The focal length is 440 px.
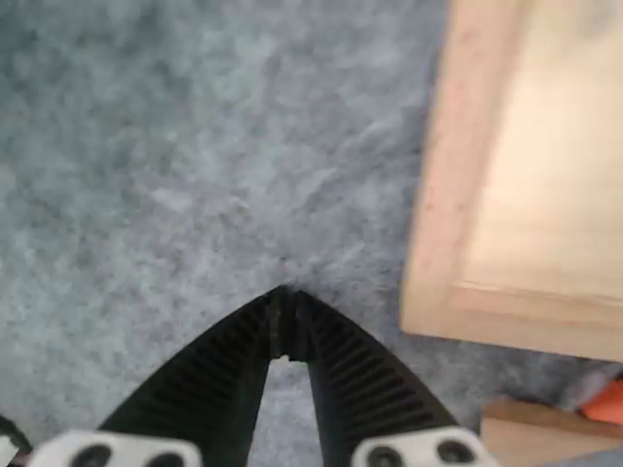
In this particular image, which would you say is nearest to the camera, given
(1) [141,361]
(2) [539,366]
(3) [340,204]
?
(3) [340,204]

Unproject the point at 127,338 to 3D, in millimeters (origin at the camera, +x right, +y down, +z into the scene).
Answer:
(-61, 33, 139)

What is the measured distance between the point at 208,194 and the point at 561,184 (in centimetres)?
7.8

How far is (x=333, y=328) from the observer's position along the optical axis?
10.9 centimetres

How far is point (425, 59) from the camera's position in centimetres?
8.1

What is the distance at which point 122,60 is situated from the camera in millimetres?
90

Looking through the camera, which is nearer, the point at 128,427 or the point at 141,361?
the point at 128,427

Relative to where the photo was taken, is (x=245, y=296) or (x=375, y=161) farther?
(x=245, y=296)

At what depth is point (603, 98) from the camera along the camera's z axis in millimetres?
81

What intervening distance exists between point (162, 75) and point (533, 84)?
73 mm

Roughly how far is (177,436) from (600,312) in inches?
3.74

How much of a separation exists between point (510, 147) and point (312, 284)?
0.057 m

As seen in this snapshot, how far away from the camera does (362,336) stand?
0.105 m

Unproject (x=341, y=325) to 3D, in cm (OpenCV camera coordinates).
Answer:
(0.5, 2.3, 11.0)

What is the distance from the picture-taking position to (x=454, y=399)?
13.4 cm

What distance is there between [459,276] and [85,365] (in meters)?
0.127

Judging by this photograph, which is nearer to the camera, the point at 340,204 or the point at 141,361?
the point at 340,204

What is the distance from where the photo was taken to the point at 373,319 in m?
0.120

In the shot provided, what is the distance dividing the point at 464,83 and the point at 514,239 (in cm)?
3.8

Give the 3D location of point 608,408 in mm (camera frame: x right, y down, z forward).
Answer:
(75, 45, 114)

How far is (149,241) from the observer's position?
115 millimetres

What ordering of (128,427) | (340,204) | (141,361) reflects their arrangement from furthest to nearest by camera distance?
1. (141,361)
2. (340,204)
3. (128,427)

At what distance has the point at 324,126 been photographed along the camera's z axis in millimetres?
91
